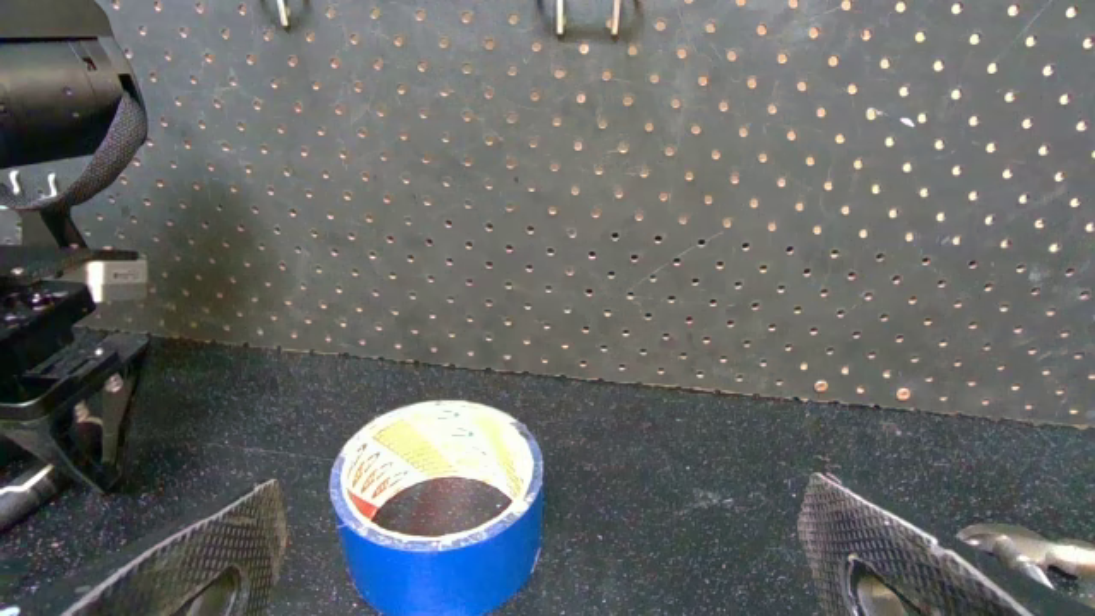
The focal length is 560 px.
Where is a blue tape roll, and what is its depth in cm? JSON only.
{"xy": [438, 551], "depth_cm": 20.4}
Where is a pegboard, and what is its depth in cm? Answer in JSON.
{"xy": [686, 204], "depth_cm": 32.0}
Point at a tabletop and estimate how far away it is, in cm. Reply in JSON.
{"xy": [719, 488], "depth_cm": 29.2}
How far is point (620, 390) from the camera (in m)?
0.36
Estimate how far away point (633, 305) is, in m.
0.35
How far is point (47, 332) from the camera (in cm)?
24.2
